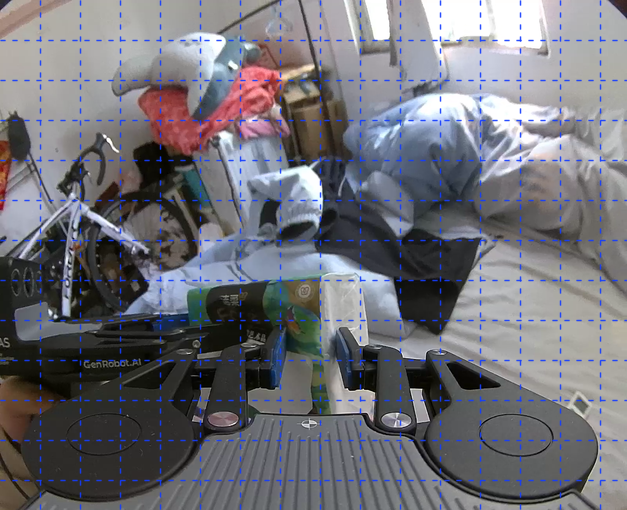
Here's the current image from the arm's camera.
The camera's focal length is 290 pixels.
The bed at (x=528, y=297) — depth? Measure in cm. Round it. About 50 centimeters.
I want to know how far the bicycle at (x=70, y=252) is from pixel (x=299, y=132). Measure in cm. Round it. About 129 centimeters.
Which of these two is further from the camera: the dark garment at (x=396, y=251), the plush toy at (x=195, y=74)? The plush toy.
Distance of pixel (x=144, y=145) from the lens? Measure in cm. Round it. About 151 centimeters.
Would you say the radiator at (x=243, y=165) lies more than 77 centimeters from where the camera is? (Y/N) Y.
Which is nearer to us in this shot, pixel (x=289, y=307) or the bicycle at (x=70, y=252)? Pixel (x=289, y=307).
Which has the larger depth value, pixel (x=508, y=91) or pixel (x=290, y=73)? Pixel (x=290, y=73).
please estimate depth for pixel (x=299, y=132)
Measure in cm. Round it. About 140 centimeters.
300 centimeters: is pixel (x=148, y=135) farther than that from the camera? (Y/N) N.
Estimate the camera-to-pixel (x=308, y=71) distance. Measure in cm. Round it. About 125 centimeters.
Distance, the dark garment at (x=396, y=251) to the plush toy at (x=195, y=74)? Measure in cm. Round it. About 103 centimeters.
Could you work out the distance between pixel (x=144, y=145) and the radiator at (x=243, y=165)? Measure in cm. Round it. About 85 centimeters.
